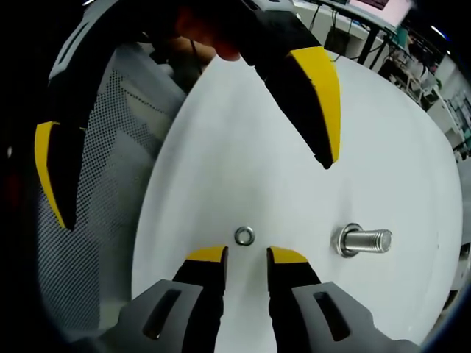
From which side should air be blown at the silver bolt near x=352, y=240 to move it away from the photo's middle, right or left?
left

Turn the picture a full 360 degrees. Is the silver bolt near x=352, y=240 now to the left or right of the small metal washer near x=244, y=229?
right

